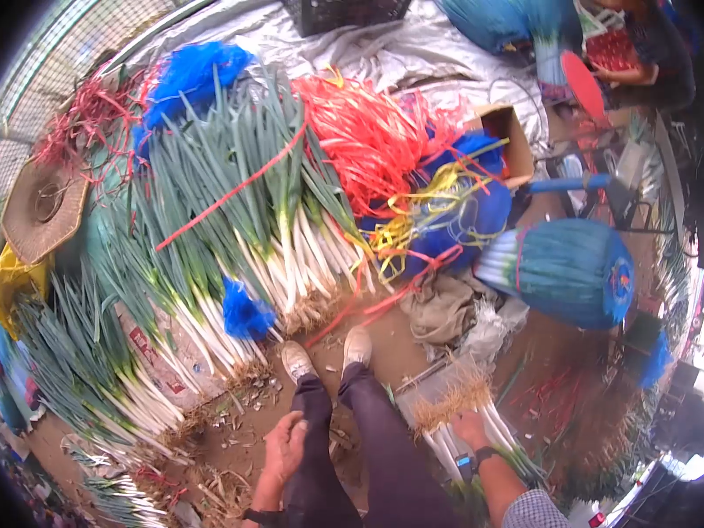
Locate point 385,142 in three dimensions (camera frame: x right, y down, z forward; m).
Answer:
(0.101, -0.382, 0.787)

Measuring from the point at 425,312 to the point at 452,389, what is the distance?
1.063ft

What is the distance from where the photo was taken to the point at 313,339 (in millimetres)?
963

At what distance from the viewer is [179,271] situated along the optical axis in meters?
0.76

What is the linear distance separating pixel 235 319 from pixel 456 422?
740 millimetres

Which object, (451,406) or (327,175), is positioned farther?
(327,175)

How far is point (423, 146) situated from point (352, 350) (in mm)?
719

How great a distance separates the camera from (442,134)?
0.78 m

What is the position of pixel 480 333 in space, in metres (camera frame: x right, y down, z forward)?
(0.478, 0.258, 0.905)

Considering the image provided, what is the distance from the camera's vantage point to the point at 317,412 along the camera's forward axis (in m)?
0.70

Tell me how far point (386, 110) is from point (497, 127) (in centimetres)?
42.2

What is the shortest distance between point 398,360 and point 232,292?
0.68 metres

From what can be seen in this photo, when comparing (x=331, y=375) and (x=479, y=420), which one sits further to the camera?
(x=331, y=375)

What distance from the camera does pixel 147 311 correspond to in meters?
0.81

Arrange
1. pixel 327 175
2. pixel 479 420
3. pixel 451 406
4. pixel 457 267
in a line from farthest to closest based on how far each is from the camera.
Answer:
pixel 457 267, pixel 327 175, pixel 451 406, pixel 479 420

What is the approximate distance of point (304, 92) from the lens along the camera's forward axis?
75.9 centimetres

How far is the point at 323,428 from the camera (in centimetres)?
67.6

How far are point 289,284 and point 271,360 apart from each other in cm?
32.2

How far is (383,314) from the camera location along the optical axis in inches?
38.53

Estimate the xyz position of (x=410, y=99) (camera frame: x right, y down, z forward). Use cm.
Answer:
(19.7, -57.7, 80.7)

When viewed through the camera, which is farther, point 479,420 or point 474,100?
point 474,100

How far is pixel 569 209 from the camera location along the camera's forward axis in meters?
0.94

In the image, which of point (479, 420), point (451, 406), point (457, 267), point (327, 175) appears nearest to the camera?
point (479, 420)
